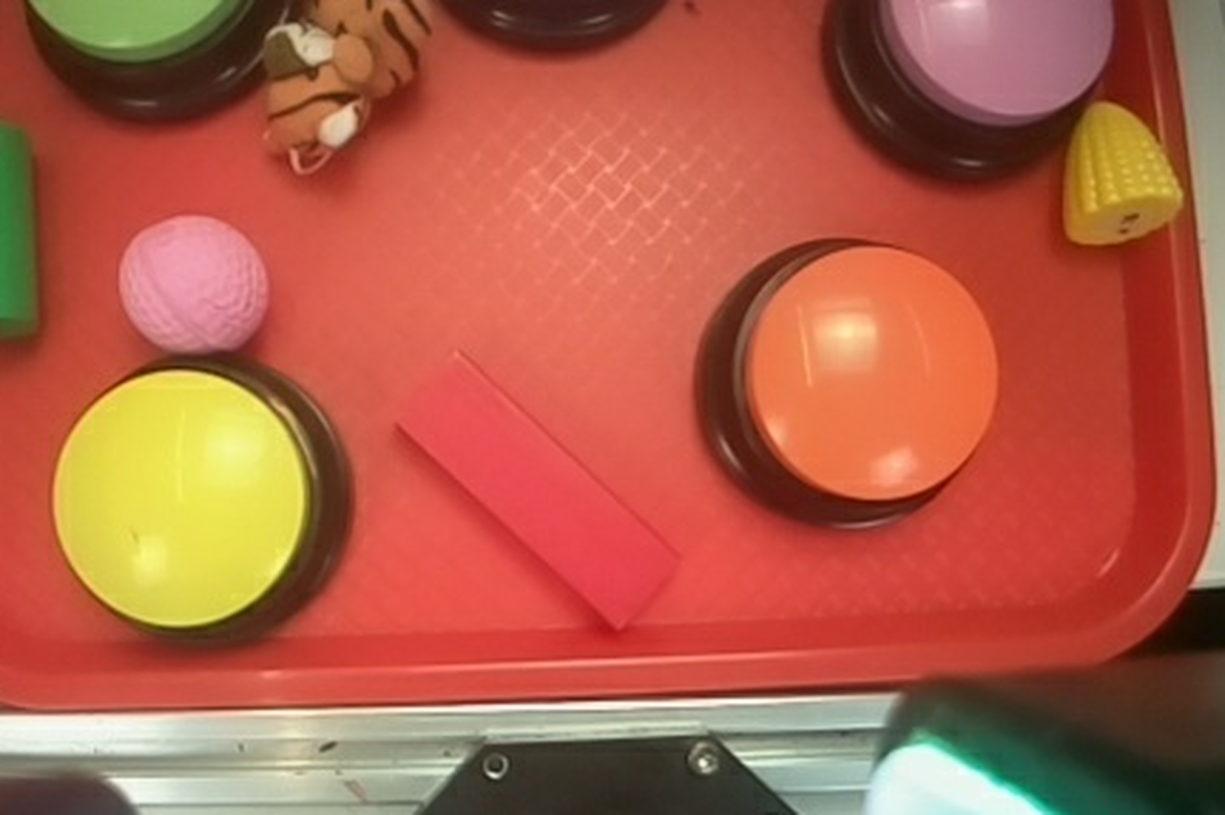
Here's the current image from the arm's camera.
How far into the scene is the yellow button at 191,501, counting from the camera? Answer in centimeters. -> ~25.5 centimeters.
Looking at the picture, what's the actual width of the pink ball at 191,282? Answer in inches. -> ~1.6 inches.
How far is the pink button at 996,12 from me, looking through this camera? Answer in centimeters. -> ~27.5 centimeters.
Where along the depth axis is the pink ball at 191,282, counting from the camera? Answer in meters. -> ~0.260 meters.
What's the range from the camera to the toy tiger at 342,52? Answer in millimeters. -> ~262 millimeters.
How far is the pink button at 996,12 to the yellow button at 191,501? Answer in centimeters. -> ~27.8 centimeters.
